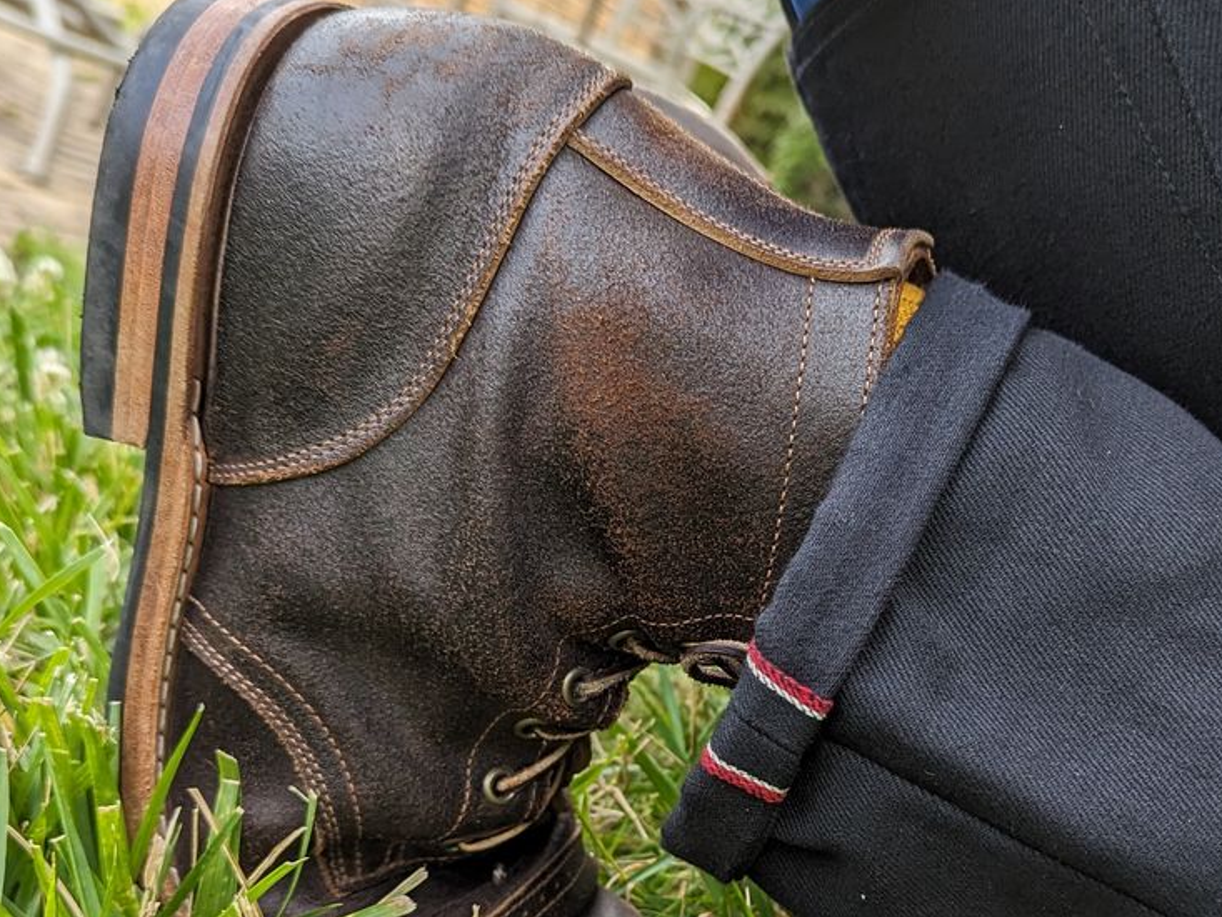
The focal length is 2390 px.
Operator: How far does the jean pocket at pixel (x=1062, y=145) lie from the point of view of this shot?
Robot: 647 mm
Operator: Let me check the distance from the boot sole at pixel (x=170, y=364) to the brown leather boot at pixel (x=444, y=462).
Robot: 72 mm
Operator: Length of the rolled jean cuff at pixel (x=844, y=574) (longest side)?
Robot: 159 mm
